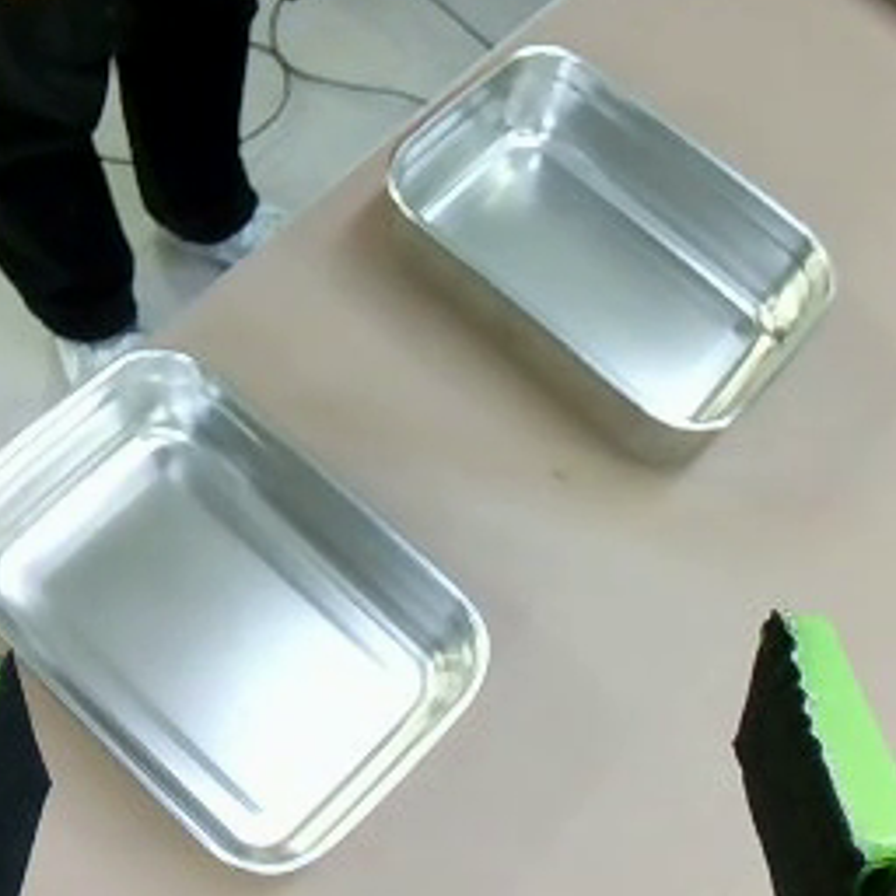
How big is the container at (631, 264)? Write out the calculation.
Physical size ≈ 19.0 cm
Edge pixels: (449, 101), (765, 383)
Size in the image = √((765 − 449)² + (383 − 101)²) = 424 px
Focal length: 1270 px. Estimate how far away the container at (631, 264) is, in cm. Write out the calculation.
Depth = focal length × physical size / size in the image = 1270 × 19.0 / 424 = 56.9 cm
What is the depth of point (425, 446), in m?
0.54
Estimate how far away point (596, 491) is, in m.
0.53
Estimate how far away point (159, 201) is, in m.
1.48
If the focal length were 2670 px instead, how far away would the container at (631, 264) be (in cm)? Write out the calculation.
Depth = focal length × physical size / size in the image = 2670 × 19.0 / 424 = 119.6 cm
